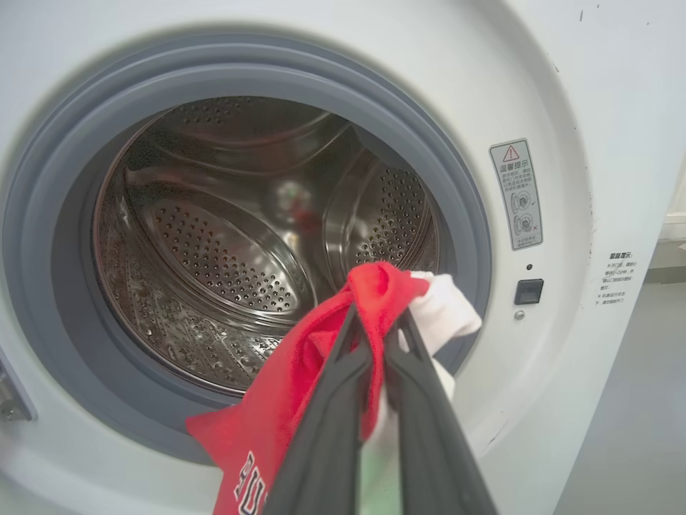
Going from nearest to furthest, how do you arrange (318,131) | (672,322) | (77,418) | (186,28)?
(186,28) → (77,418) → (318,131) → (672,322)

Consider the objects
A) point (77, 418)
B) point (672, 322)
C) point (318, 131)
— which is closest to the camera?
point (77, 418)

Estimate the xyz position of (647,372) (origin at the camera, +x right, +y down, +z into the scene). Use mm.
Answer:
(739, 282, 760)

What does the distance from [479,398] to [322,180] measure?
0.378m

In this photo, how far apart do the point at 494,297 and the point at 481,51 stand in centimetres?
17.5

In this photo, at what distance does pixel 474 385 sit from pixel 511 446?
7.8 centimetres

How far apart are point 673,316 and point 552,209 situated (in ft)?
3.694

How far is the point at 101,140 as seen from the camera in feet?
0.625

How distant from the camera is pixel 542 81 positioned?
18.9cm

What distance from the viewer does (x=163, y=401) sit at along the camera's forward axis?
1.010 feet

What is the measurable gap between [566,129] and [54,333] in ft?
1.151

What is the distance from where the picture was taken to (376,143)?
0.226m

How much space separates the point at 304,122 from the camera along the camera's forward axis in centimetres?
49.1

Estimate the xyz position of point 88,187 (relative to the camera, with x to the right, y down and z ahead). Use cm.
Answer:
(-15.6, -4.3, 22.3)

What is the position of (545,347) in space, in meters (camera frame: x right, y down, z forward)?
(0.176, 0.079, 0.286)

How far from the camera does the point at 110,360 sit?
0.925 ft

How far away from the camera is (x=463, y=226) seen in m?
0.233

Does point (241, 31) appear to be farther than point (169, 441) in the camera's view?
No

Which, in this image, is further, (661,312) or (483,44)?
(661,312)

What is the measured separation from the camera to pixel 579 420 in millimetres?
313

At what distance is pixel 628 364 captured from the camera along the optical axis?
0.790 metres

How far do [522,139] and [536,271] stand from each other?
0.344 feet

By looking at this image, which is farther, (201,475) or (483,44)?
(201,475)
